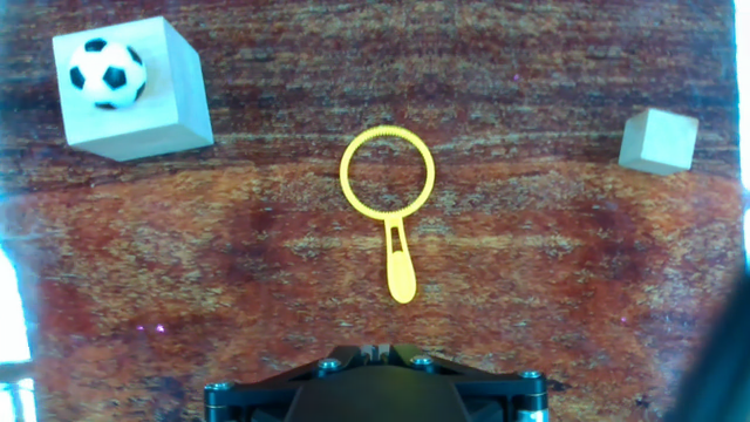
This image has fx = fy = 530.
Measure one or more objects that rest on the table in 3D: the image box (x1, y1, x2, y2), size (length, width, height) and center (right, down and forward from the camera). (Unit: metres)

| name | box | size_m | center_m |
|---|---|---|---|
| white cube block | [619, 109, 698, 175] | [0.034, 0.033, 0.032] | [0.168, -0.039, 0.321] |

